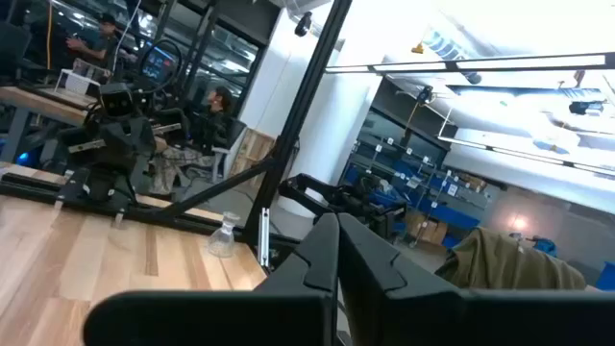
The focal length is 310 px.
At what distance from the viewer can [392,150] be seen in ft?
16.432

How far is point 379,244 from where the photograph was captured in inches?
3.16

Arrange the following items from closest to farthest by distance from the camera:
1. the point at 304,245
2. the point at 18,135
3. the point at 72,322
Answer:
1. the point at 304,245
2. the point at 72,322
3. the point at 18,135

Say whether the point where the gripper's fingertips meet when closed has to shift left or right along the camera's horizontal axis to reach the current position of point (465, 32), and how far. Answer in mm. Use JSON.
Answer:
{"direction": "right", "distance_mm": 1666}

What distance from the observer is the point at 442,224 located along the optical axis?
5033 millimetres

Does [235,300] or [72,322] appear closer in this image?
[235,300]

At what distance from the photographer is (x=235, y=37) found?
3.736 metres

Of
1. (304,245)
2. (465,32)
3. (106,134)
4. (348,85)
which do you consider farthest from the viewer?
(348,85)

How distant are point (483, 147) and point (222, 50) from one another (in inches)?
165.21

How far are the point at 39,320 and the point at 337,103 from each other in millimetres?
4049

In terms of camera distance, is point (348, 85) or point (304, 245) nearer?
point (304, 245)

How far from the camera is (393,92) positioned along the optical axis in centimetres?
487.6

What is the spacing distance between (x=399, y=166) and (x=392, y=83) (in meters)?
1.328

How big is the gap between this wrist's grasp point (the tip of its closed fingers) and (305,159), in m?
4.144

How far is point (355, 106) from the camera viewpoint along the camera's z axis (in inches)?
165.29

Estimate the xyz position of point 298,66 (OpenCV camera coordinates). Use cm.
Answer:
(-14.5, -138.6, 396.1)

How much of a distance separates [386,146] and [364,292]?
5.085 metres

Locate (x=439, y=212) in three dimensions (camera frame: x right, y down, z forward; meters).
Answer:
(2.106, 0.604, 5.033)

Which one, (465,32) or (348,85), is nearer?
(465,32)

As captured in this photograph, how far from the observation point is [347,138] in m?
4.260

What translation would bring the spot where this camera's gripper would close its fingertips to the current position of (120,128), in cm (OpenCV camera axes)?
(-34.1, -10.2, 43.1)

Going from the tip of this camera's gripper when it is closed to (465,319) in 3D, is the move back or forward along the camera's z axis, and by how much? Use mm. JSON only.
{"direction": "back", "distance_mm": 74}

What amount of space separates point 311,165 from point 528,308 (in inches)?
166.35

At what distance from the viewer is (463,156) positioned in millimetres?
5200

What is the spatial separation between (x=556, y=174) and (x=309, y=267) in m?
5.661

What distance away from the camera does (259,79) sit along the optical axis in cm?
387.9

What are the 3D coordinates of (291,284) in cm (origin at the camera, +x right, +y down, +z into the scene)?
(-0.4, 2.1, 6.0)
